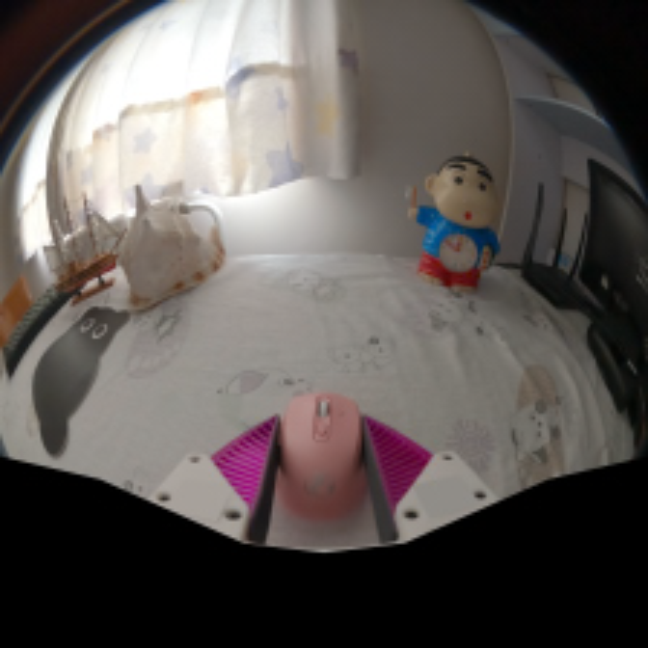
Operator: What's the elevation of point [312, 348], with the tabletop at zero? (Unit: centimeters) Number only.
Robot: 0.0
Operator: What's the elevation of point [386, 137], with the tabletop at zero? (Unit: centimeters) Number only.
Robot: 24.7
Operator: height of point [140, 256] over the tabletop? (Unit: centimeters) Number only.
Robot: 8.3
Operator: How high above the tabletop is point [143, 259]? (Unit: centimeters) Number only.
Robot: 7.8
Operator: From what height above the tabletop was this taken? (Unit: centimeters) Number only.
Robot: 19.5
